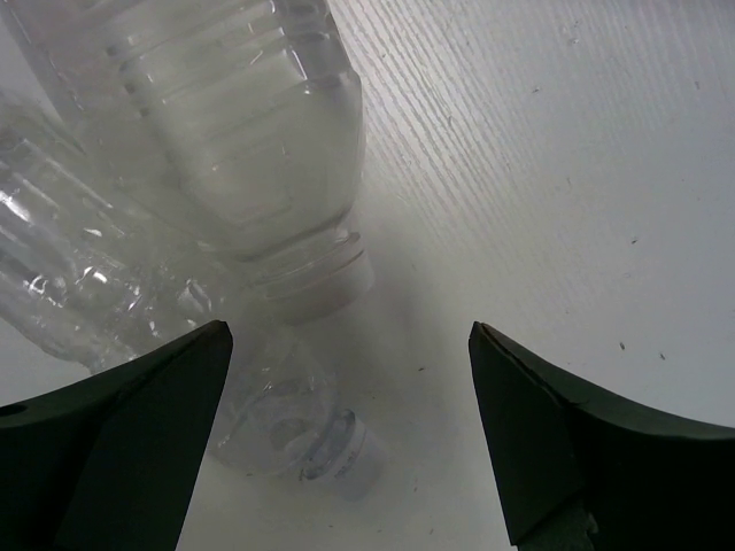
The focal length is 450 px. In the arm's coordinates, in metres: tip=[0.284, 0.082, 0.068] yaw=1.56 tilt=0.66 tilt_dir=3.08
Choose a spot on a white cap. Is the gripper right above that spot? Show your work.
White cap: at (353, 473)
Where the gripper would land: (348, 290)
Offset right in the image ≈ 0.002 m
Offset up in the image ≈ -0.098 m
Image right, in the arm's axes = (cos(yaw), sin(yaw)) = (cos(1.56), sin(1.56)) = (0.011, 1.000)
Image up, in the arm's axes = (-sin(yaw), cos(yaw)) = (-1.000, 0.011)
Move = offset right * image right + offset up * image up = 0.002 * (0.011, 1.000) + (-0.098) * (-1.000, 0.011) = (0.098, 0.001) m
Target = tip + move = (0.284, 0.082) + (0.098, 0.001) = (0.382, 0.083) m
Length of the move = sqrt(0.098^2 + 0.001^2) = 0.098 m
Lined up (within 0.02 m)? 0.098 >= 0.02, so no
